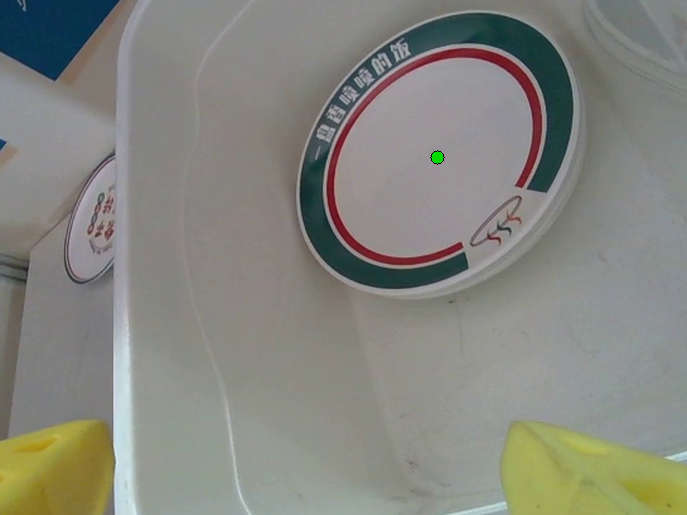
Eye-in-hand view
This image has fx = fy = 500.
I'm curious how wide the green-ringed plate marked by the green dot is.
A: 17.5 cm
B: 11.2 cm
A
